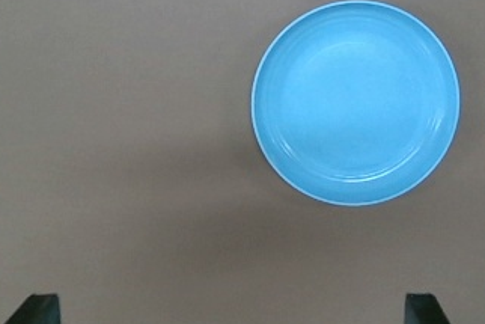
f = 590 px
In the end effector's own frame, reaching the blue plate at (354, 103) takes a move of 91 millimetres to the right, 10 millimetres up and 408 millimetres forward.
